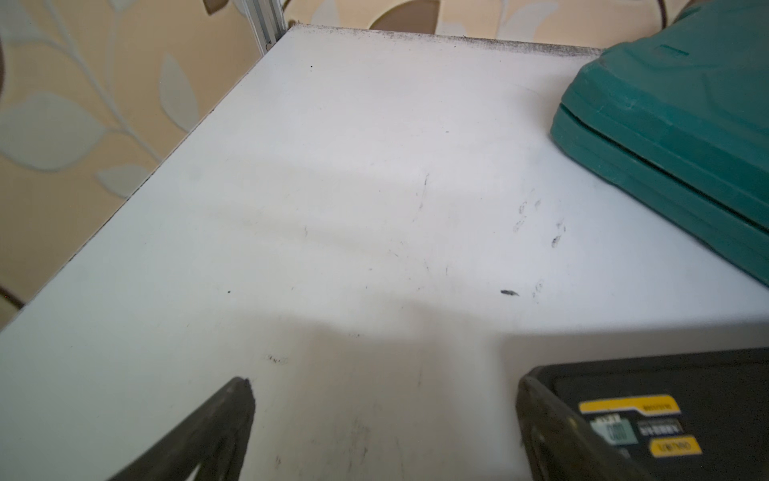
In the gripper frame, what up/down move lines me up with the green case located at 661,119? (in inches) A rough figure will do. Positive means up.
3
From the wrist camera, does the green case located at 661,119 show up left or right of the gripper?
right
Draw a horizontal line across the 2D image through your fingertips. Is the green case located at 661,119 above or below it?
above
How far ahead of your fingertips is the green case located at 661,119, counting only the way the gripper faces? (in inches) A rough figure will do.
4
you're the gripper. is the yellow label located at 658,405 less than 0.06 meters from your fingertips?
nope
